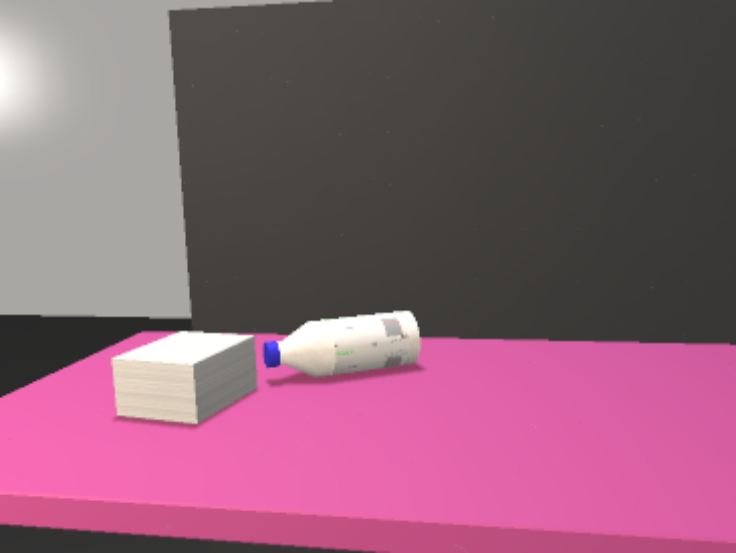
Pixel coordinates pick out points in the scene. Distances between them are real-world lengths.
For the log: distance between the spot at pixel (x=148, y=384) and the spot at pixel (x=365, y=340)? about 25.6cm
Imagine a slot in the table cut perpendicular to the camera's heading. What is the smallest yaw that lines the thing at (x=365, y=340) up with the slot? about 22°
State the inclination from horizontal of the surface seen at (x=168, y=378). about 90°
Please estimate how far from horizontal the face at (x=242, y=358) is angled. about 90°
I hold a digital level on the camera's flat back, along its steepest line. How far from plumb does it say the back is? about 9°
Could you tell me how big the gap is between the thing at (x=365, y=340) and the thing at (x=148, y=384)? about 1.6cm
